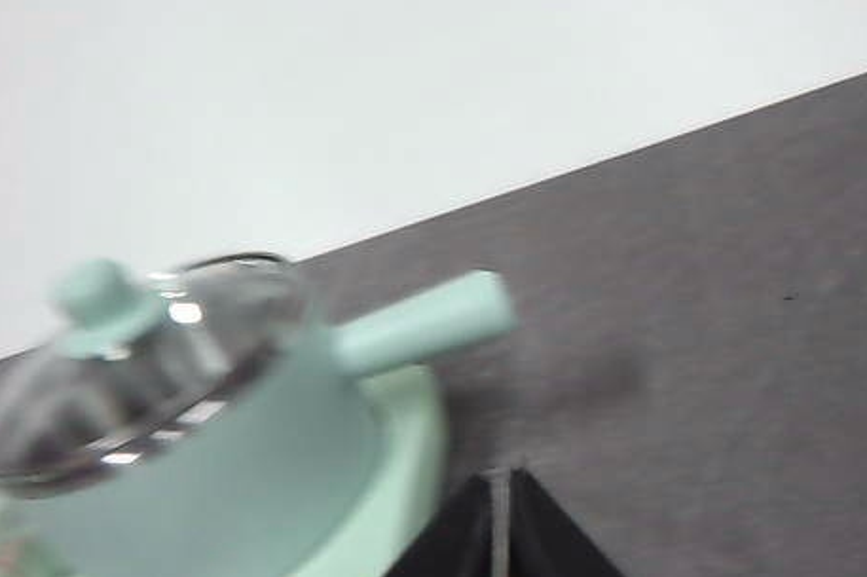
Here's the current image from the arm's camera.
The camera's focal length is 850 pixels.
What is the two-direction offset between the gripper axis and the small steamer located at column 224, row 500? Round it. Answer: 0.11 m left, then 0.12 m down
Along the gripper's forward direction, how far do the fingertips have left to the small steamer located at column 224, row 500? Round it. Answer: approx. 0.18 m
